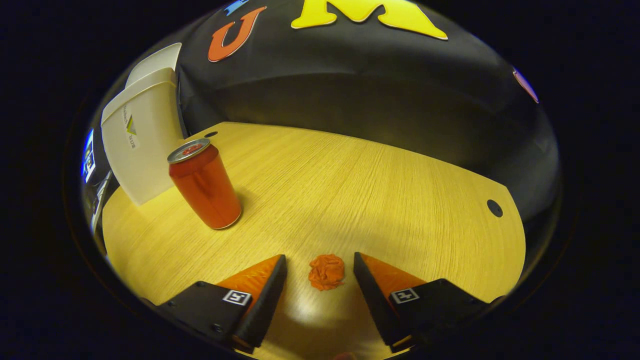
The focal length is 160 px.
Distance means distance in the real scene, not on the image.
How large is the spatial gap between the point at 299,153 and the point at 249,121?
33.3 cm

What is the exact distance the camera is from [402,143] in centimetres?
34.3

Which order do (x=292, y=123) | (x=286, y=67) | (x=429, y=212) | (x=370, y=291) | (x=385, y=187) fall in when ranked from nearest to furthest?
(x=370, y=291) → (x=429, y=212) → (x=385, y=187) → (x=286, y=67) → (x=292, y=123)

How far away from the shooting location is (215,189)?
14.3 cm

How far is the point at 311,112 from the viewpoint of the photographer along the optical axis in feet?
1.248

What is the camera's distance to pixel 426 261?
0.136 metres

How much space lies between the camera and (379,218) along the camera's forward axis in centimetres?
19.3

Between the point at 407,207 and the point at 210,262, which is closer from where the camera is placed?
the point at 210,262

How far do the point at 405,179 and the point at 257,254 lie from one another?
0.264 m

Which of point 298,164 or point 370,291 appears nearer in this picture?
point 370,291

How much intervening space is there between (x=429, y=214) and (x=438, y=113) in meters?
0.239

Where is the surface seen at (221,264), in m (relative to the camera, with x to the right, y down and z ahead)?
(-0.110, 0.102, 0.131)

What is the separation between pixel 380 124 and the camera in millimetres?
329

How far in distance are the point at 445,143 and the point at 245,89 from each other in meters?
0.582

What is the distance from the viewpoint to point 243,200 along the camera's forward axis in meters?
0.215

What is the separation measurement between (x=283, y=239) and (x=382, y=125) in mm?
333

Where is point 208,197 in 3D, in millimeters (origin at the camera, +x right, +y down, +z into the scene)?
(-118, 16, 138)

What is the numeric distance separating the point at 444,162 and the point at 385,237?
0.305 meters

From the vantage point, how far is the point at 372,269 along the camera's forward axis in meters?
0.109

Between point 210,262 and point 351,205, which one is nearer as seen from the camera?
point 210,262

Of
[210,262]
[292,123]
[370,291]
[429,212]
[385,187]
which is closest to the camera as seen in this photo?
[370,291]

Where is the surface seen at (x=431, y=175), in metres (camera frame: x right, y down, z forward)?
(0.222, -0.019, 0.268)

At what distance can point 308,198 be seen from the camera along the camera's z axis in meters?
0.221
